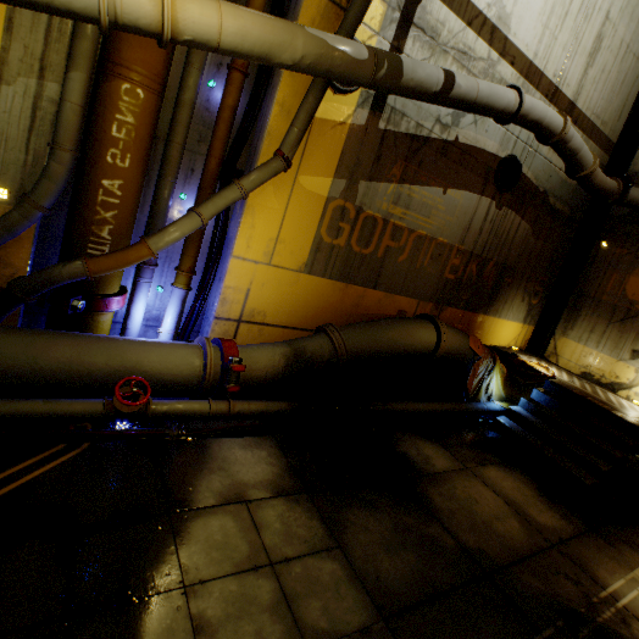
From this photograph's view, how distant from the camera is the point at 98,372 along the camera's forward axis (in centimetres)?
478

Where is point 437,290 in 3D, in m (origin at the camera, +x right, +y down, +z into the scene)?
(2.71, -0.68, 8.73)

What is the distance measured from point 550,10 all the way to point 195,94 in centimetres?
741

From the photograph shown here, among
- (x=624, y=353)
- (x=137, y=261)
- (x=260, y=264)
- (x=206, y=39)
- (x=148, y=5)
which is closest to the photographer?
(x=148, y=5)

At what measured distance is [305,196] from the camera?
6.44m

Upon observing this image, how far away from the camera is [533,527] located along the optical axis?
5287 millimetres

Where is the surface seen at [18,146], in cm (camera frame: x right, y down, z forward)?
(-344, -201, 465)

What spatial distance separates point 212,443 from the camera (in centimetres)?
500

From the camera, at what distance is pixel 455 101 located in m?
5.72

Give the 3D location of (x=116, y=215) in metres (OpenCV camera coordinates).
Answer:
(-2.58, -1.36, 5.13)

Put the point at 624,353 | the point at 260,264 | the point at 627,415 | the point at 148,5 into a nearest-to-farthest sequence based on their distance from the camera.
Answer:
the point at 148,5
the point at 260,264
the point at 627,415
the point at 624,353

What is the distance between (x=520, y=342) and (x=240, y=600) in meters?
10.4

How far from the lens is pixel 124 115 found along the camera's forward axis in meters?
4.73

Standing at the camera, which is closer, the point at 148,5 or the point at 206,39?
the point at 148,5

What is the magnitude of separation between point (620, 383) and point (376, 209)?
7.87m

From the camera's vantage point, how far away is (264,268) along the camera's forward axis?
21.7ft

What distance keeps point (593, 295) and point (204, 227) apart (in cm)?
1028

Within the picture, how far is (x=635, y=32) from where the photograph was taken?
8622mm

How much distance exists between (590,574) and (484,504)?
53.3 inches

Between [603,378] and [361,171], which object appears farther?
[603,378]

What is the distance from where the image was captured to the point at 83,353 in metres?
4.72

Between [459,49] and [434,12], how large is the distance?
80cm
